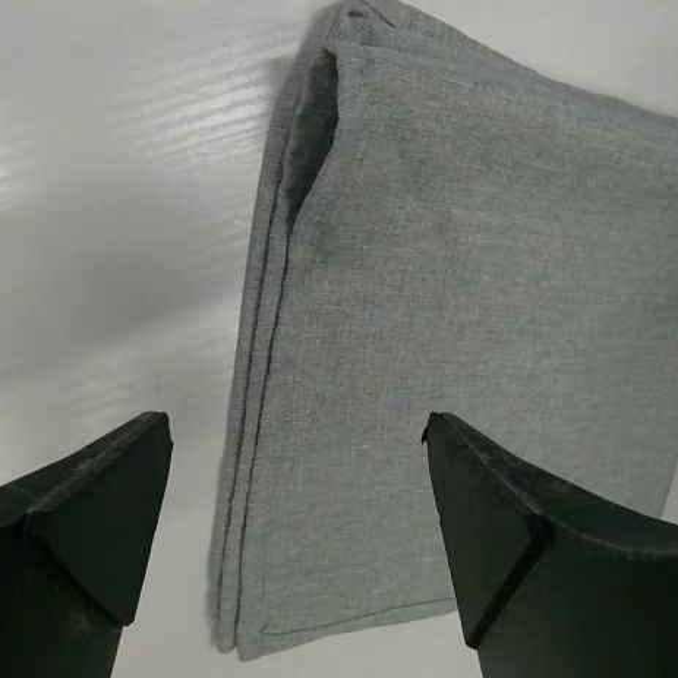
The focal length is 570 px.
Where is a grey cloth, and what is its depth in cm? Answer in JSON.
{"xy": [486, 245], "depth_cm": 23.8}
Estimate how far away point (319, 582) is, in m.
0.259
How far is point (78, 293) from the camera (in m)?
0.182
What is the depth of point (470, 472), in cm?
11.0
